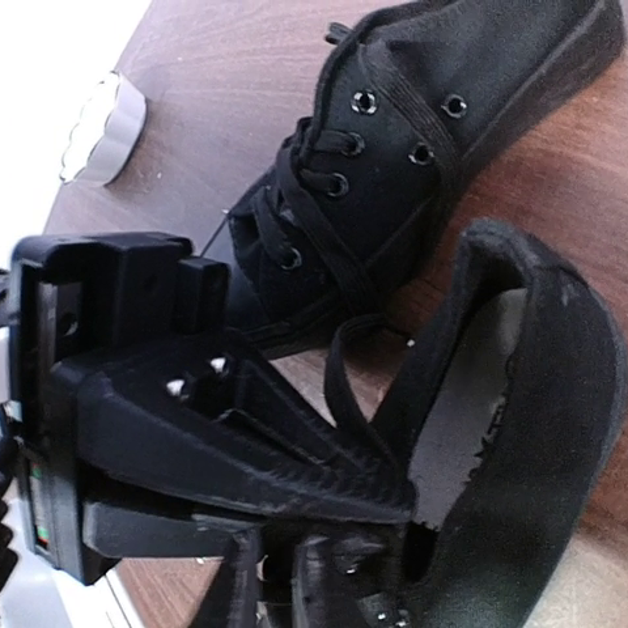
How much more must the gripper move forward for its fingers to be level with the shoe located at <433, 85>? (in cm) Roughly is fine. 8 centimetres
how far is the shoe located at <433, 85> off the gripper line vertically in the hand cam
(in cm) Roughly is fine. 10 centimetres up
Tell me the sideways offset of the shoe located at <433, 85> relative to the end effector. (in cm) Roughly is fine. 5 centimetres to the right
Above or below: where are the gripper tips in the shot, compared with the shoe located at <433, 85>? below
